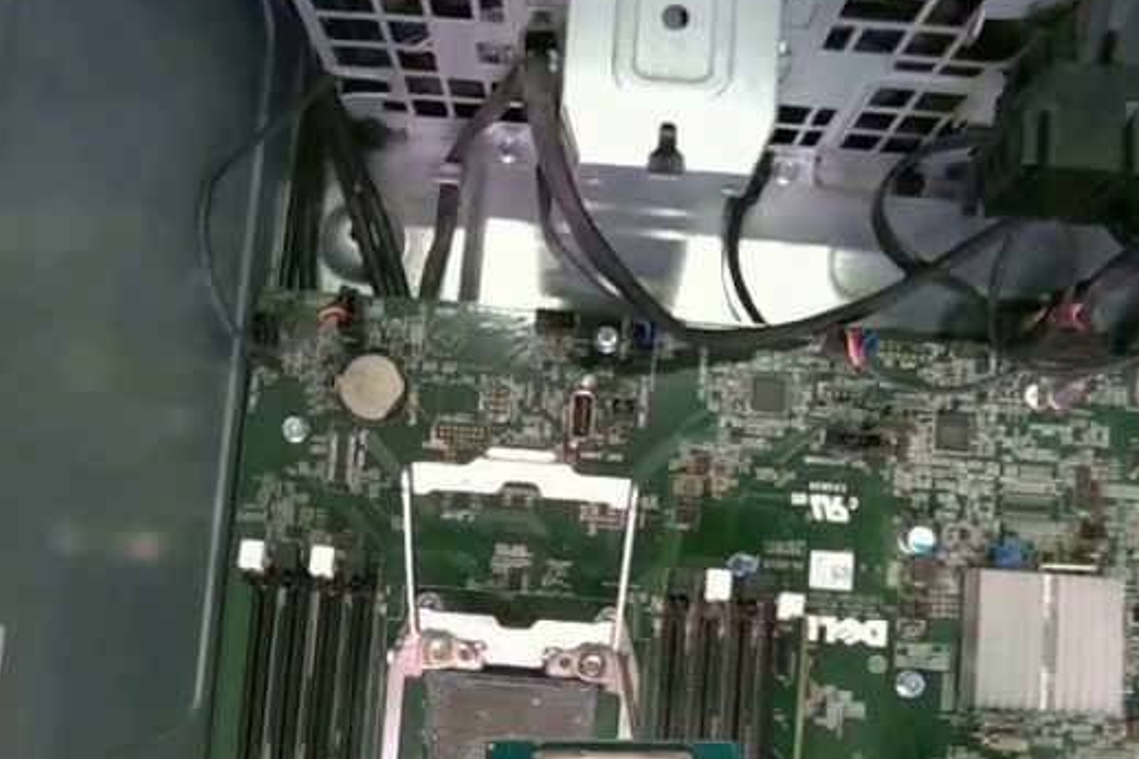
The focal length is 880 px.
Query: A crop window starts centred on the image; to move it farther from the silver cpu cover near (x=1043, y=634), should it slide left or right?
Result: left
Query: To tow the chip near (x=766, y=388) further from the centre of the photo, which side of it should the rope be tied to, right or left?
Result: right
